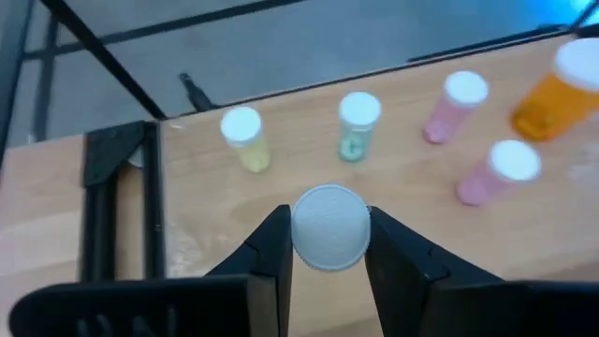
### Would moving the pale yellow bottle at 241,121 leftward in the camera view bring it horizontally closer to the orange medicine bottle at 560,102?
no

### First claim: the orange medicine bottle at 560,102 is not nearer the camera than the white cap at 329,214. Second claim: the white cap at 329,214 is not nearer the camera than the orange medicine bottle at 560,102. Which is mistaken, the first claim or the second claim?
the second claim

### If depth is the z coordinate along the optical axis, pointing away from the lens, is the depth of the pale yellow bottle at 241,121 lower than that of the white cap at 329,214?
no

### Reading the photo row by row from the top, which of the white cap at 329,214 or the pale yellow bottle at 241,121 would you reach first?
the pale yellow bottle

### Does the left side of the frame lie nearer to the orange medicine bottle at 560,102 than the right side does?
no

